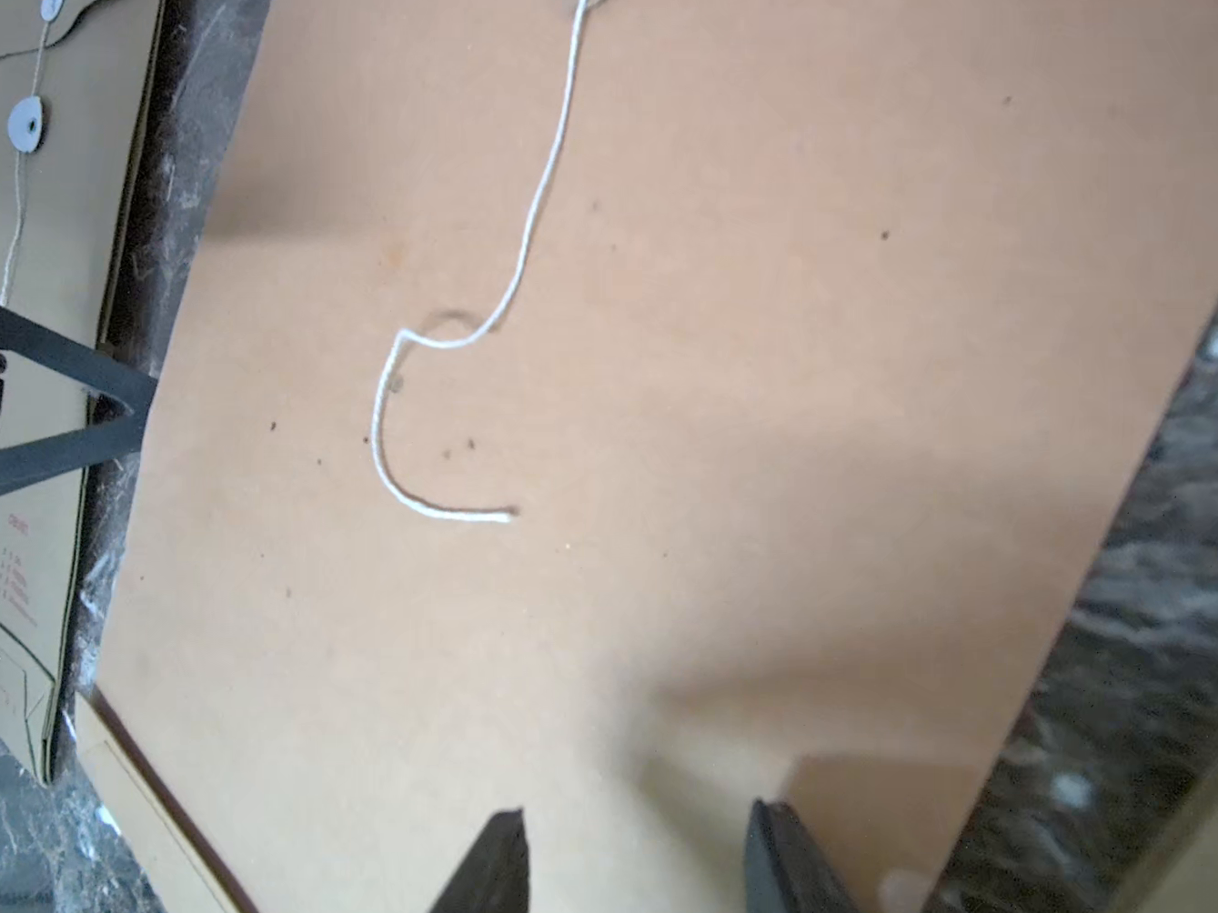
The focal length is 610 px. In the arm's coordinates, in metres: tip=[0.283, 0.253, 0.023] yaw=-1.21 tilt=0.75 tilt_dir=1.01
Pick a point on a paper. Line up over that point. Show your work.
Paper: at (918, 175)
Where the gripper would land: (676, 814)
Error right in the image ≈ 0.042 m
Error up in the image ≈ 0.095 m
Image right, in the arm's axes = (cos(yaw), sin(yaw)) = (cos(-1.21), sin(-1.21)) = (0.353, -0.936)
Image up, in the arm's axes = (-sin(yaw), cos(yaw)) = (0.936, 0.353)
Move = error right · image right + error up · image up = 0.042 · (0.353, -0.936) + 0.095 · (0.936, 0.353) = (0.104, -0.006) m
Target = tip + move = (0.283, 0.253) + (0.104, -0.006) = (0.387, 0.247) m
Length of the move = √(0.104² + (-0.006)²) = 0.104 m
Lined up to begin with (within 0.02 m)? 0.104 ≥ 0.02, so no
